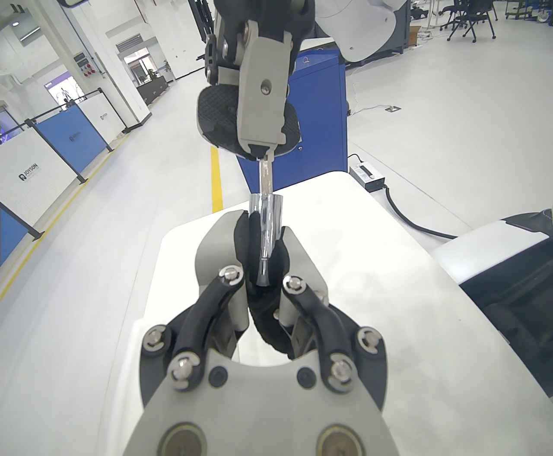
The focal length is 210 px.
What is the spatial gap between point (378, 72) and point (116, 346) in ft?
15.03

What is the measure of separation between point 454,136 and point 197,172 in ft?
8.02

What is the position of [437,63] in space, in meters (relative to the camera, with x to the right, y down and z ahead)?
(2.515, -2.444, 2.719)

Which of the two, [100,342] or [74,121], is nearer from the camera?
[100,342]

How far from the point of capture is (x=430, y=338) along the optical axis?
0.28 metres

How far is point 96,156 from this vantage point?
410.7cm

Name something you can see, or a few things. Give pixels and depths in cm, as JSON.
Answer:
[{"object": "lock", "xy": [268, 216], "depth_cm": 10.8}]

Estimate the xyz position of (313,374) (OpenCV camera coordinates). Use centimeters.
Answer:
(1.5, 4.3, 6.0)

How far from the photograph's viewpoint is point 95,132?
161.53 inches

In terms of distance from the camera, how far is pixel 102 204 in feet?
8.45

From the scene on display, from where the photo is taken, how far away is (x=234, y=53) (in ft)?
0.32

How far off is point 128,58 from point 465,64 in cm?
763.8

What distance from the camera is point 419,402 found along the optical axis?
23.9 centimetres

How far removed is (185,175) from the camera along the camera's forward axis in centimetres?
240.0

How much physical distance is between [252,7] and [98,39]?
6966 mm

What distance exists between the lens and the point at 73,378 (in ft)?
3.43

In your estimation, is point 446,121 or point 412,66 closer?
point 446,121

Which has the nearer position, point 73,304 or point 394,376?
point 394,376
